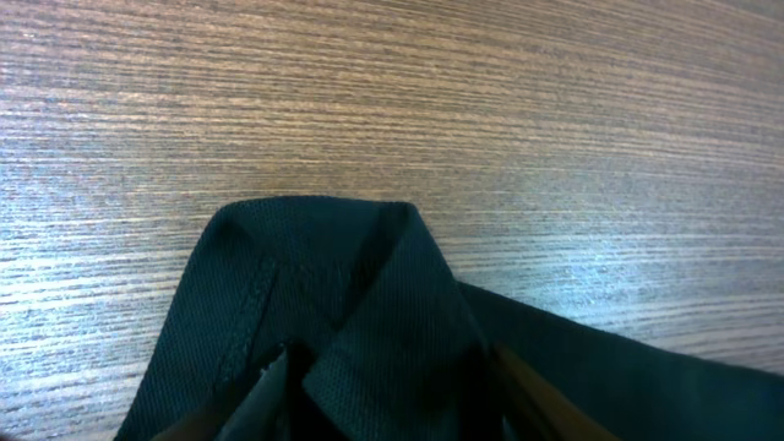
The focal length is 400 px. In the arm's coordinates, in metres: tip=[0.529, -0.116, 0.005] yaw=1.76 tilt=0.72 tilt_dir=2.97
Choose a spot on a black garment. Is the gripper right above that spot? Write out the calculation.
Black garment: pixel (316, 271)
Where the gripper would land: (389, 362)
Error right in the image ≈ -0.017 m
Error up in the image ≈ 0.022 m
Image right, in the arm's axes = (cos(yaw), sin(yaw)) = (cos(1.76), sin(1.76)) = (-0.188, 0.982)
Image up, in the arm's axes = (-sin(yaw), cos(yaw)) = (-0.982, -0.188)
Move = error right × image right + error up × image up = -0.017 × (-0.188, 0.982) + 0.022 × (-0.982, -0.188) = (-0.018, -0.021) m
New position = tip + move = (0.529, -0.116) + (-0.018, -0.021) = (0.511, -0.137) m
Distance to move = √((-0.018)² + (-0.021)²) = 0.028 m
Lined up (within 0.02 m)? 0.028 ≥ 0.02, so no
